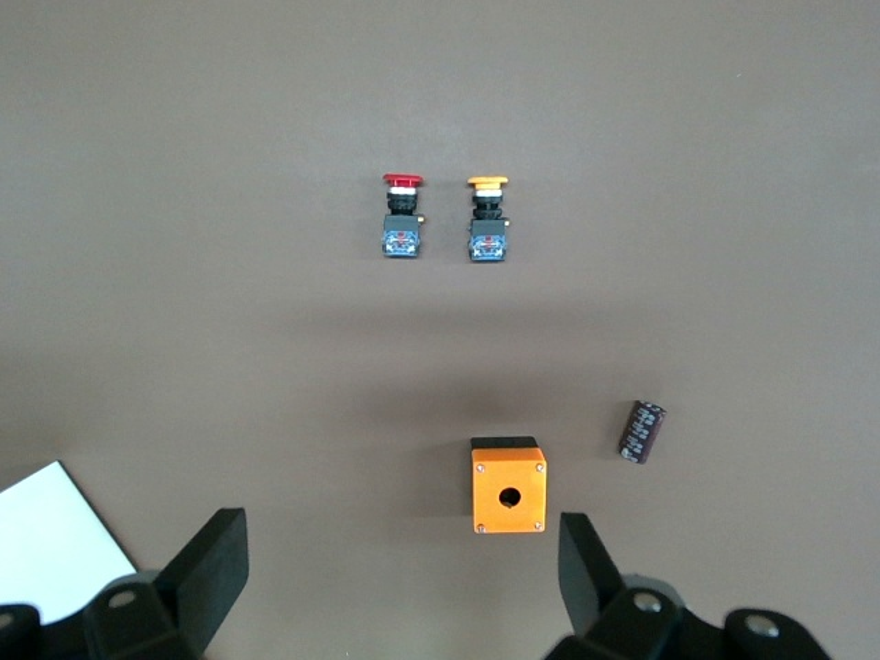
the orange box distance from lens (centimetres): 52.5
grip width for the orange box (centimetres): 7.1
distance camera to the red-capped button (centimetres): 50.3
